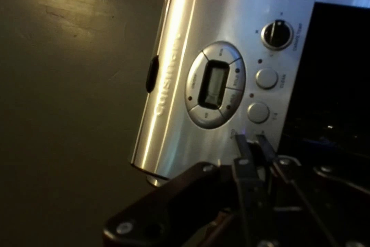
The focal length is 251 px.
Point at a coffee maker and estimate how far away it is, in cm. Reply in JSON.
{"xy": [184, 136], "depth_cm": 18.4}
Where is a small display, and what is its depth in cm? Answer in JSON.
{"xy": [216, 84], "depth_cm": 18.2}
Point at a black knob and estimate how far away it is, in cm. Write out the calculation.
Pixel: (277, 34)
Edges: (263, 43), (291, 28)
Size in pixels = √((291 - 263)² + (43 - 28)²) = 32 px
Actual size ≈ 2.0 cm
Distance from the camera = focal length × actual size / size in pixels = 251 × 2.0 / 32 = 15.7 cm
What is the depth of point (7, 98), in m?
0.519
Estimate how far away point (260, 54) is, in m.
0.171
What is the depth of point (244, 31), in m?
0.174
